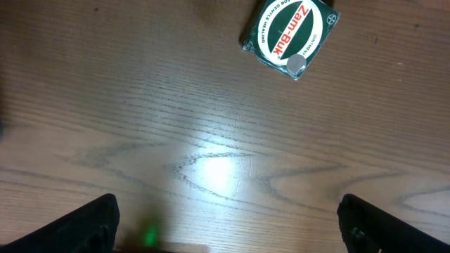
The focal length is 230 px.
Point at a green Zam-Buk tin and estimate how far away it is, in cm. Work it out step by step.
Pixel: (294, 24)
Endpoints: (261, 12), (318, 48)
Apparent size = sqrt((318 - 261)^2 + (48 - 12)^2) = 67 px
True size ≈ 5.8 cm
Distance = focal length * true size / apparent size = 230 * 5.8 / 67 = 19.9 cm
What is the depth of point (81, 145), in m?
0.260
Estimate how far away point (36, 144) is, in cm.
25.8
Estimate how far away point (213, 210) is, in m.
0.309
